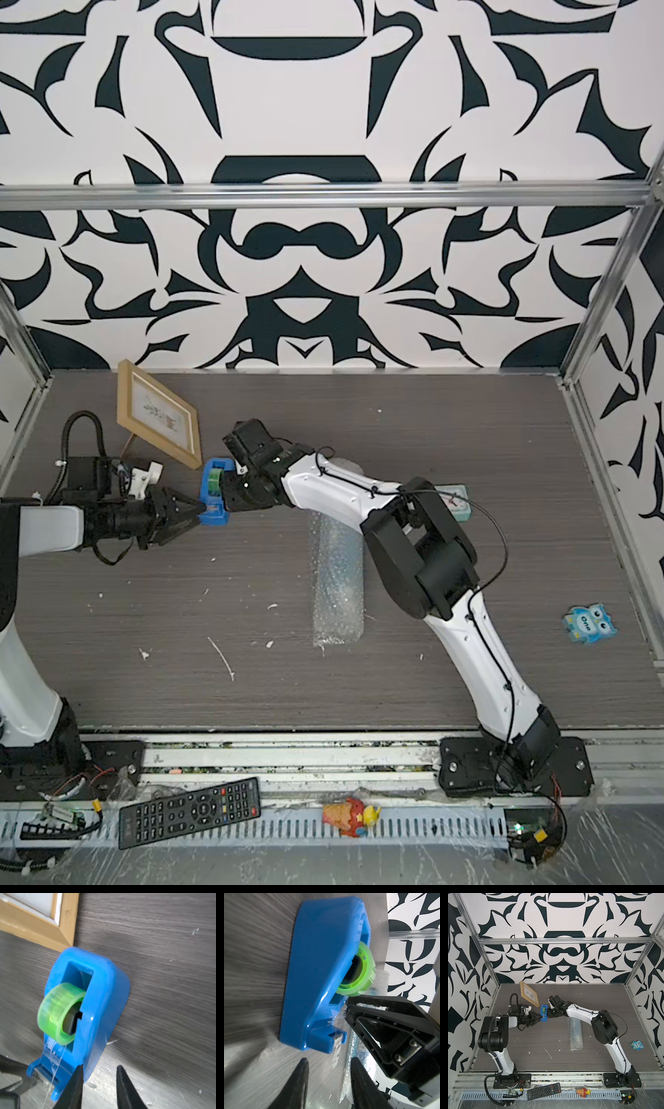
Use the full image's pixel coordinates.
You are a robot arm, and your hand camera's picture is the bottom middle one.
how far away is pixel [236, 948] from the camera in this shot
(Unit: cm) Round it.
6 centimeters.
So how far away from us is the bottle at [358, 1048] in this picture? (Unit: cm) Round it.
29 centimeters.
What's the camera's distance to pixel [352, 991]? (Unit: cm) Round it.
9 centimeters.
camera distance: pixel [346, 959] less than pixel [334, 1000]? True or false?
True.
